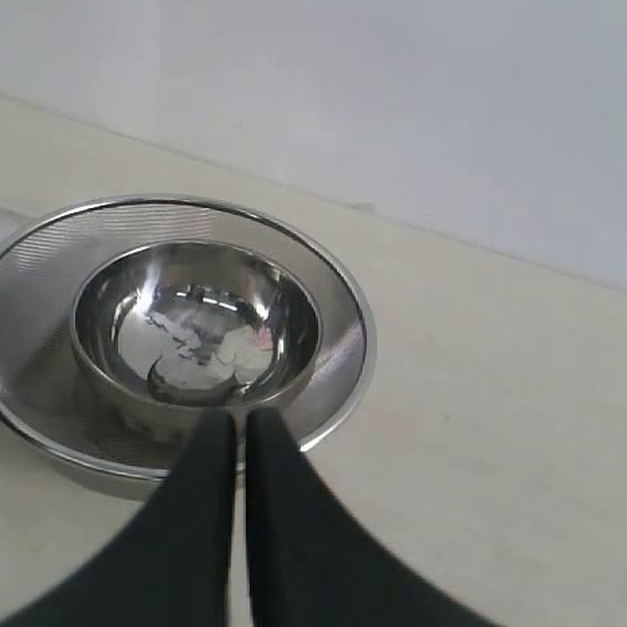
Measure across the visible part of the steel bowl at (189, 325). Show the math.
Actual span ≈ 14.5 cm
Opposite edges: (79, 364), (315, 307)
Span in pixels = √((315 - 79)² + (364 - 307)²) = 243 px
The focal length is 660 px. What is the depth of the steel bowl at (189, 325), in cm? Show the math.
Depth = focal length × actual span / span in pixels = 660 × 14.5 / 243 = 39.4 cm
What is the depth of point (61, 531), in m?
0.341
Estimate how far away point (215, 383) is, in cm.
38.9
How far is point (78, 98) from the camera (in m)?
0.650
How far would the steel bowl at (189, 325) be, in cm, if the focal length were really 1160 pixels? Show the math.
Depth = focal length × actual span / span in pixels = 1160 × 14.5 / 243 = 69.2 cm
